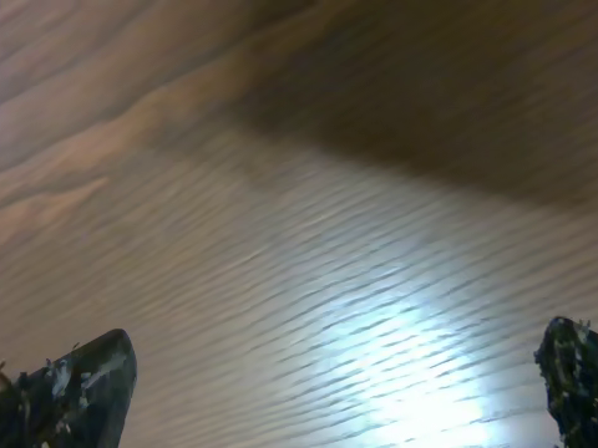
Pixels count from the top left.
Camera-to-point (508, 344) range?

14.9 cm

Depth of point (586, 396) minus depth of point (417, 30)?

-6.0 cm

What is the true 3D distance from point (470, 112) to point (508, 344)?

8.8 cm

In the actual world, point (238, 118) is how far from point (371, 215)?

6.3 cm

